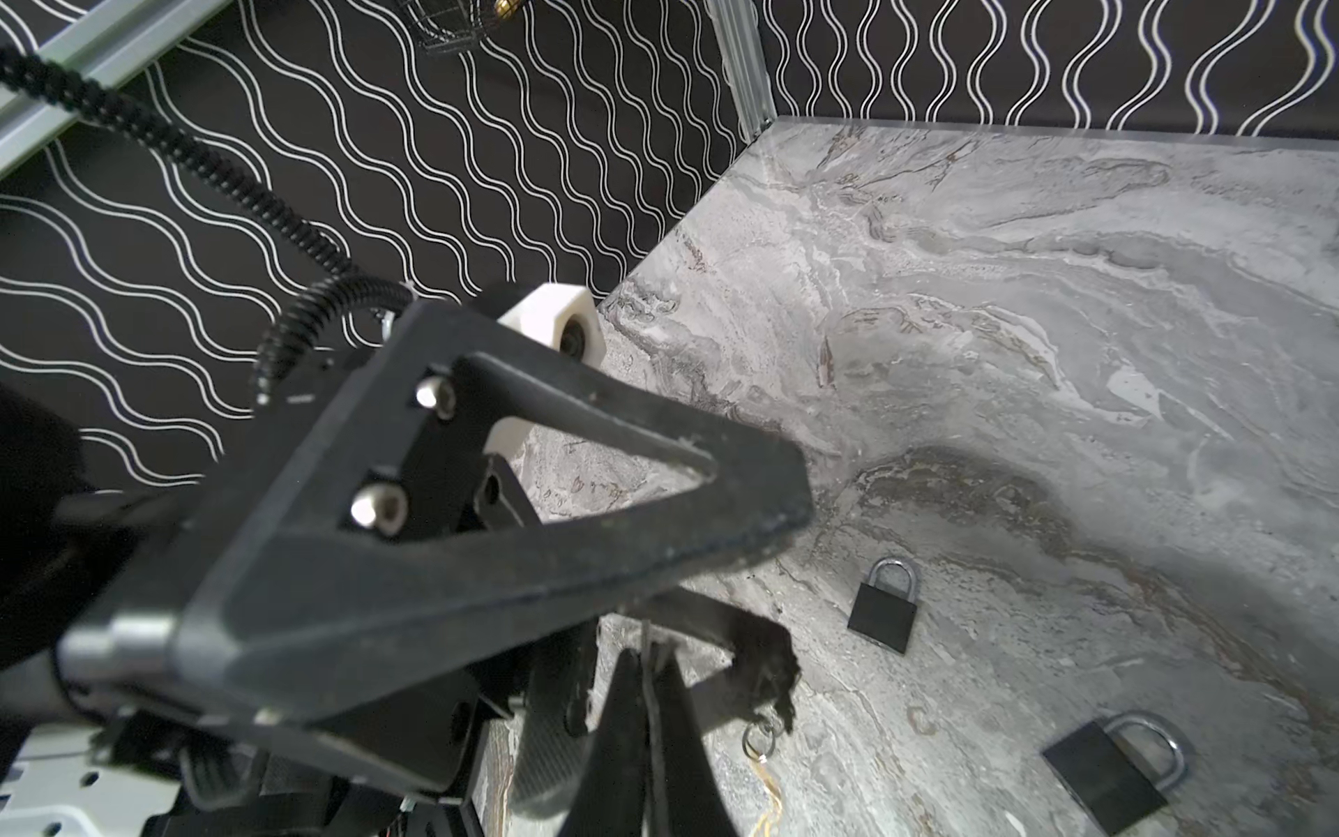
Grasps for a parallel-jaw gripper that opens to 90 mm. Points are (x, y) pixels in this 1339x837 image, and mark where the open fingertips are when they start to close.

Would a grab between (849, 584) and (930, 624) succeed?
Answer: Yes

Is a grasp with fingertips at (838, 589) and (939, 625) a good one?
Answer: Yes

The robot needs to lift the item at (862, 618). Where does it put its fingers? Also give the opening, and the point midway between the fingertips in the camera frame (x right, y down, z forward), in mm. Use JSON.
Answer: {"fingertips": [[840, 584], [938, 637]], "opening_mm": 56, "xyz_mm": [146, 115, 283]}

